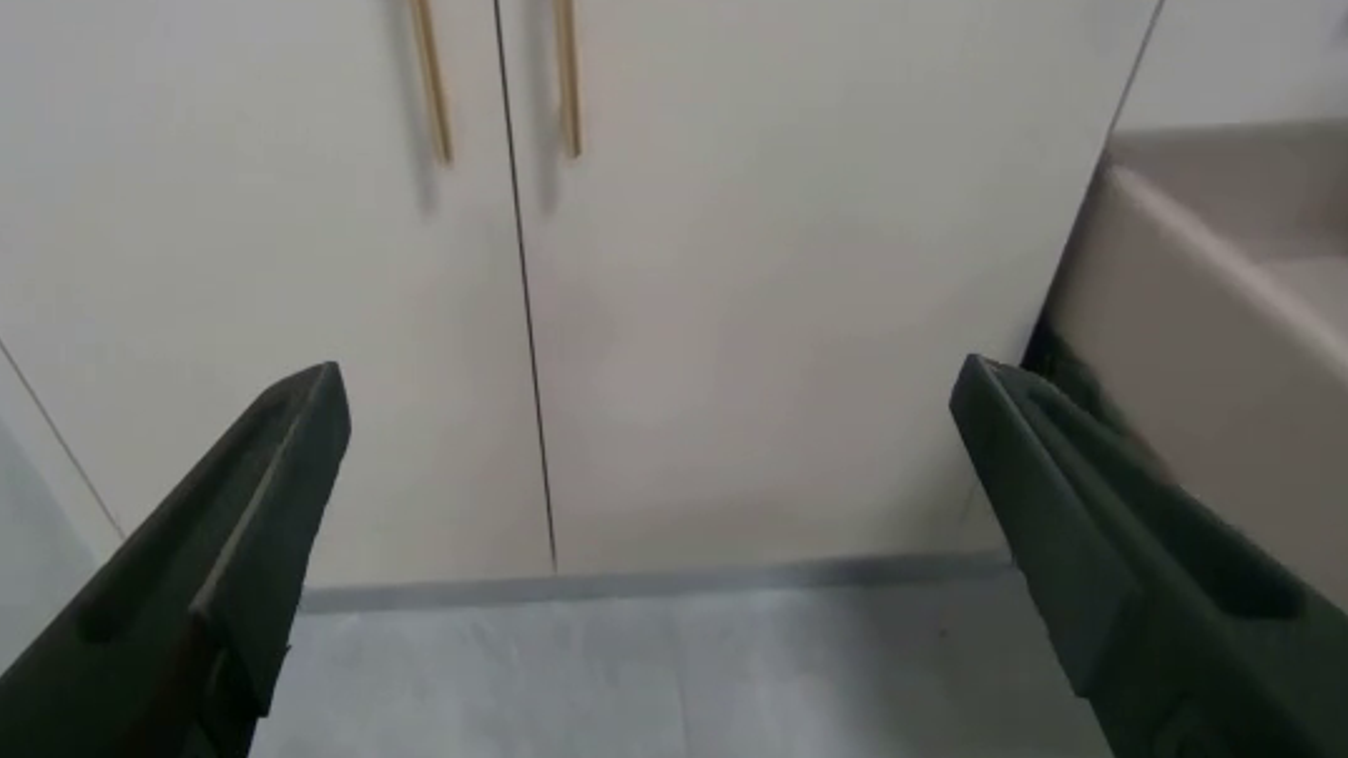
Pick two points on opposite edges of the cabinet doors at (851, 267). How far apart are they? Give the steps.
Physical span ≈ 39.7 cm
Opposite edges: (528, 267), (1053, 267)
Span in pixels = 1053 - 528 = 525 px
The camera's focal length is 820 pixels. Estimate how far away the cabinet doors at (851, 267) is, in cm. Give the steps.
Distance = focal length * physical span / span in pixels = 820 * 39.7 / 525 = 62.0 cm
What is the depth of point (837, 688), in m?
0.852
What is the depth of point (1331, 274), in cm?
71.6
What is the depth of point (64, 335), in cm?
60.4
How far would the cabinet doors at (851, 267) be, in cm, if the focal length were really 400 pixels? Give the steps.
Distance = focal length * physical span / span in pixels = 400 * 39.7 / 525 = 30.2 cm
